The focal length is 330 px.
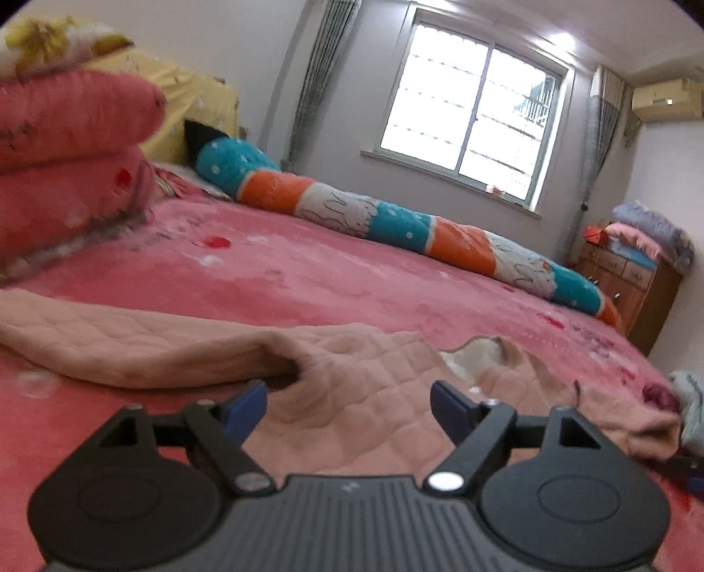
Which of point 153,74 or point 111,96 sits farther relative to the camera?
point 153,74

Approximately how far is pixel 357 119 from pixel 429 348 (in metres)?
2.238

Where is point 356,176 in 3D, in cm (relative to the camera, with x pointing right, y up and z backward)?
(3.5, 95.1, -226.7)

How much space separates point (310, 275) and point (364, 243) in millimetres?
394

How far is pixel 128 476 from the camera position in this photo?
51mm

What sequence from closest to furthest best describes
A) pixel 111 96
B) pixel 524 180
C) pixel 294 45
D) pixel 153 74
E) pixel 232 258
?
pixel 111 96 < pixel 232 258 < pixel 153 74 < pixel 294 45 < pixel 524 180

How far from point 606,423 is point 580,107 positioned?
2.669 meters

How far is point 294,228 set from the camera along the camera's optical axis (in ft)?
2.816

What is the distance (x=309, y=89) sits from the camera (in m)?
1.983

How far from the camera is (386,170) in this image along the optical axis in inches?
87.92

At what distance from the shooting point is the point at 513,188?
2.235 metres

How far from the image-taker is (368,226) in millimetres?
1031

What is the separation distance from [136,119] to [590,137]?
275.5 centimetres

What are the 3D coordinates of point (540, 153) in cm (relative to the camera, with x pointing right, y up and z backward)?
(148.5, 120.2, -206.4)

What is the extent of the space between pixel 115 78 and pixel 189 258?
35.7 cm

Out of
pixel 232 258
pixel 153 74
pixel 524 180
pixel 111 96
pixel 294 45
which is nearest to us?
pixel 111 96

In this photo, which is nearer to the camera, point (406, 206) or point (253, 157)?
point (253, 157)

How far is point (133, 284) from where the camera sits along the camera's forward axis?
0.390 metres

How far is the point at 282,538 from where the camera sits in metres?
0.044

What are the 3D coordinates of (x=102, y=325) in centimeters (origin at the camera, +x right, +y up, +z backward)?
(-24.6, -1.9, -25.4)

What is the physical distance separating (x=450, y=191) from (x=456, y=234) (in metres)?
1.374

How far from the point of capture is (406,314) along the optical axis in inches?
21.32

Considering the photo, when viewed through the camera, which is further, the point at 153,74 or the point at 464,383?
the point at 153,74
